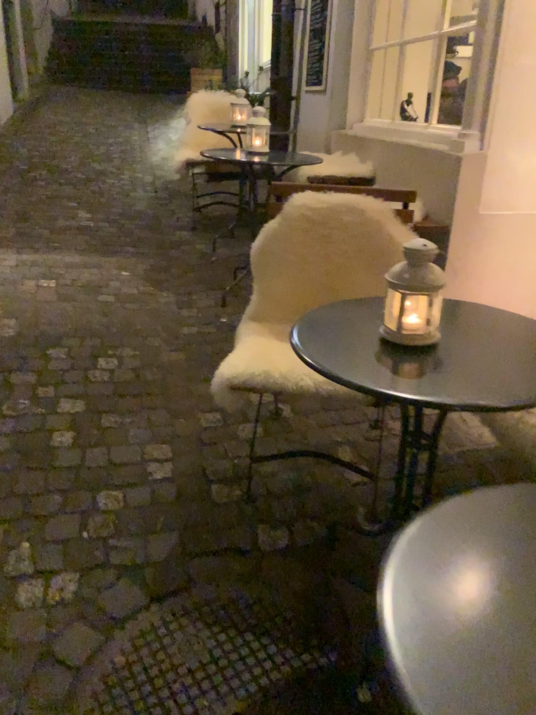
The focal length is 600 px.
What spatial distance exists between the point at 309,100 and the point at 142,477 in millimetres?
3452

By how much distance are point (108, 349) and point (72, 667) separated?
149 cm

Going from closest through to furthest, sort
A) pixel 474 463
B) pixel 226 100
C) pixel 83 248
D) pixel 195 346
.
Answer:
1. pixel 474 463
2. pixel 195 346
3. pixel 83 248
4. pixel 226 100

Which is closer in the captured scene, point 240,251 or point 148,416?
point 148,416

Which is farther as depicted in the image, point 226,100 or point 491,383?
point 226,100

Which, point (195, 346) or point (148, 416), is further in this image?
point (195, 346)

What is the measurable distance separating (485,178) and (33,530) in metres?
2.21

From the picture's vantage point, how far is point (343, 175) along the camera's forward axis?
295 centimetres

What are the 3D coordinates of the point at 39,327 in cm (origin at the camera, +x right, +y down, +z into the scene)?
(-106, -11, 277)

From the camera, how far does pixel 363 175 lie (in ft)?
9.88

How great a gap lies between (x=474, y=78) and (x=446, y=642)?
2.43 m

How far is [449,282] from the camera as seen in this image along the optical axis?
2.73 m

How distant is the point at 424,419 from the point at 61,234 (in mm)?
3004

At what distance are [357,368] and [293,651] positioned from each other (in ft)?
2.54

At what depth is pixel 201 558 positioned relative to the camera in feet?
5.50

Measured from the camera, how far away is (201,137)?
4344 mm

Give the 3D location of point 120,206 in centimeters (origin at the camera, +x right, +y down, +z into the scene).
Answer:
(-115, -112, 465)

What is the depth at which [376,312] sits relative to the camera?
4.43ft

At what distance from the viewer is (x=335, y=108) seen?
4.22m

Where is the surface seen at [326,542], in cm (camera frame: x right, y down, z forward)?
(17, 56, 173)

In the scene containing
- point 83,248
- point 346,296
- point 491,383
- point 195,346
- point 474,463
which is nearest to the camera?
point 491,383

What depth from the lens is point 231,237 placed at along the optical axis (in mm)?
4094

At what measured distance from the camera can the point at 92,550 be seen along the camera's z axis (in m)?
1.66
